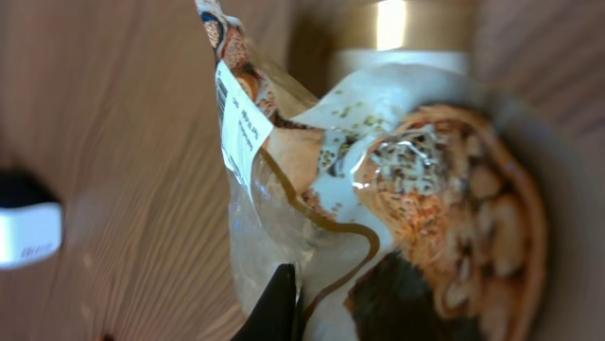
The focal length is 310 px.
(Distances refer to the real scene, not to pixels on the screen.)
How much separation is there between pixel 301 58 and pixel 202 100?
0.084 metres

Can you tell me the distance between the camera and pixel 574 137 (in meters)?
0.125

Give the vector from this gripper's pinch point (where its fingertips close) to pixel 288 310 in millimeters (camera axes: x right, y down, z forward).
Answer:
(-2, -4, -27)

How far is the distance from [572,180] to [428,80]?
7.4cm

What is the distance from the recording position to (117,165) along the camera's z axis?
0.954 feet

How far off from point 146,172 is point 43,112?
169 millimetres

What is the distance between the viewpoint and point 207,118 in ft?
0.720

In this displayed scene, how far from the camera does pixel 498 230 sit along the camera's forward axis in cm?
13.7

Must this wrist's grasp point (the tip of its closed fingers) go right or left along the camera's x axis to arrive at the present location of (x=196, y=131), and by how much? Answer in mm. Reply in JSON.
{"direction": "left", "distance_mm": 77}

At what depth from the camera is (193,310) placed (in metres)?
0.297

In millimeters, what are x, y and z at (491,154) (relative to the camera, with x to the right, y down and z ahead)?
(84, -6, 133)

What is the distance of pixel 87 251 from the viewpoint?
1.232ft

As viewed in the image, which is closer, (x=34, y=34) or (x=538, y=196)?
(x=538, y=196)

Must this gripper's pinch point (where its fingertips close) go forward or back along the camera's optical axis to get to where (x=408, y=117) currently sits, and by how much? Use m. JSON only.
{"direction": "forward", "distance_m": 0.042}

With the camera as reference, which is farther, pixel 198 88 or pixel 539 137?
pixel 198 88

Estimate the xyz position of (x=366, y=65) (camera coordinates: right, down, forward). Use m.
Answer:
(0.034, -0.053, 0.156)

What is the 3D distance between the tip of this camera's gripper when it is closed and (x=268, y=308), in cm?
3.0

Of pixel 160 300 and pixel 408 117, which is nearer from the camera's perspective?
pixel 408 117

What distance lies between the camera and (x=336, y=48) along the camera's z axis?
16.1 cm

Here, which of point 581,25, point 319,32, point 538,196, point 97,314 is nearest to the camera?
point 581,25

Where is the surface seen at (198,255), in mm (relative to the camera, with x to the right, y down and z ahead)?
(-89, 75, 269)

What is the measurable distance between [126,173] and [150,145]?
0.177ft

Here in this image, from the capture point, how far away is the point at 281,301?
2.73 inches

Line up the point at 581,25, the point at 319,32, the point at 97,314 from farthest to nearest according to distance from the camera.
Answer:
the point at 97,314 > the point at 319,32 > the point at 581,25

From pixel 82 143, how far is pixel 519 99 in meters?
0.364

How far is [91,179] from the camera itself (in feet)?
1.058

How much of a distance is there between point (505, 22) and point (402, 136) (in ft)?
0.203
